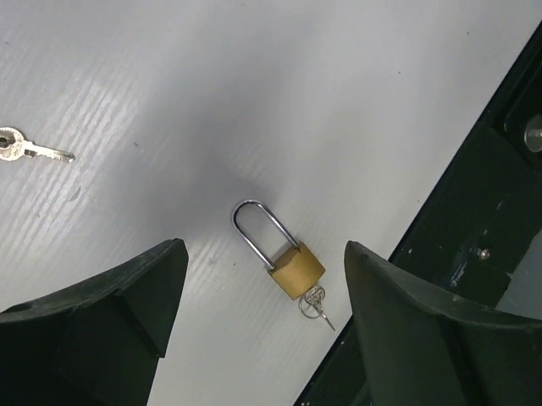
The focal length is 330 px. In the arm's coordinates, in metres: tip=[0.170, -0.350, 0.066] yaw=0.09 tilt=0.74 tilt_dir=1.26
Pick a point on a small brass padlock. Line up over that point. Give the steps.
Small brass padlock: at (298, 271)
Spot straight below the gripper: (237, 214)
Offset right in the image: about 0.036 m
Offset up in the image: about -0.038 m
Image right, in the arm's axes = (cos(yaw), sin(yaw)) = (cos(0.09), sin(0.09)) = (0.996, 0.090)
Image up, in the arm's axes = (-sin(yaw), cos(yaw)) = (-0.090, 0.996)
Move = offset right * image right + offset up * image up = 0.036 * (0.996, 0.090) + (-0.038) * (-0.090, 0.996) = (0.039, -0.035) m
Goal = tip + move = (0.170, -0.350) + (0.039, -0.035) = (0.209, -0.385) m
Length of the move = sqrt(0.039^2 + (-0.035)^2) = 0.052 m
Lined up before moving (within 0.02 m)? 0.052 >= 0.02, so no
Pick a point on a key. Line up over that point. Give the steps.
Key: at (15, 145)
Spot straight below the gripper: (237, 214)
Offset right in the image: about -0.107 m
Offset up in the image: about 0.042 m
Image right, in the arm's axes = (cos(yaw), sin(yaw)) = (cos(0.09), sin(0.09)) = (0.996, 0.090)
Image up, in the arm's axes = (-sin(yaw), cos(yaw)) = (-0.090, 0.996)
Move = offset right * image right + offset up * image up = -0.107 * (0.996, 0.090) + 0.042 * (-0.090, 0.996) = (-0.110, 0.032) m
Goal = tip + move = (0.170, -0.350) + (-0.110, 0.032) = (0.060, -0.318) m
Length of the move = sqrt((-0.110)^2 + 0.032^2) = 0.115 m
Lined up before moving (within 0.02 m)? 0.115 >= 0.02, so no
